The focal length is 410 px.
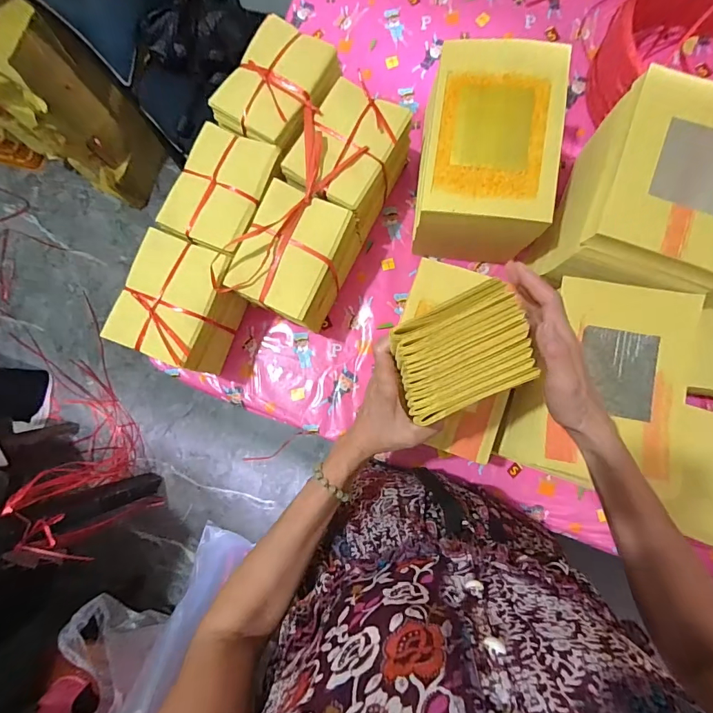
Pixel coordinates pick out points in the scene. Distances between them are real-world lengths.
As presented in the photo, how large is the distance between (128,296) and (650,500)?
2.011 feet

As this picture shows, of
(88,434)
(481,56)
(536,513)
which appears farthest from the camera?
(88,434)

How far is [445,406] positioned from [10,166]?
1890 mm

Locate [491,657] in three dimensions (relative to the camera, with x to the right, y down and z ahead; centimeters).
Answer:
(7.6, 16.9, 23.0)

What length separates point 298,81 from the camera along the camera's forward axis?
22.76 inches

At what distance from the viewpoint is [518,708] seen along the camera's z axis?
20.1 centimetres

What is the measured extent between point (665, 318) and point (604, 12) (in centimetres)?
56.8

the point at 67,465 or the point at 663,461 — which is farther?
the point at 67,465

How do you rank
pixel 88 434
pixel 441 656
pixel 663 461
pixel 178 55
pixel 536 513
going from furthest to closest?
pixel 88 434 → pixel 178 55 → pixel 536 513 → pixel 663 461 → pixel 441 656

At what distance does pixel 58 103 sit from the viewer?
106.4 centimetres

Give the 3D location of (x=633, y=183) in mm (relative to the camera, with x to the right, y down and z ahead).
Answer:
(319, -199, 473)

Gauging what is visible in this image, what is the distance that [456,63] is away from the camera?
1.755 ft

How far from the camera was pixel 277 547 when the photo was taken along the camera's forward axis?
0.400 m

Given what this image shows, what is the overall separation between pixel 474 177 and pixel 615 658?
483mm

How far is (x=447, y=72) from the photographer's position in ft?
1.752

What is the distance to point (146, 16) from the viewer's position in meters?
1.005

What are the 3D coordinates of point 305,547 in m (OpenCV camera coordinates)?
(-0.051, 0.190, 0.410)

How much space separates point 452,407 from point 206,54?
111.6 cm

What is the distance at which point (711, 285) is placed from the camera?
47.4 centimetres

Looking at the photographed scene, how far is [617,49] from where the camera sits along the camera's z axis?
0.601 metres

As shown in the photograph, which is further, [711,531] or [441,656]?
[711,531]

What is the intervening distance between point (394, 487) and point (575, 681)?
0.303 meters

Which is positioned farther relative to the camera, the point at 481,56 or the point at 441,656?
the point at 481,56
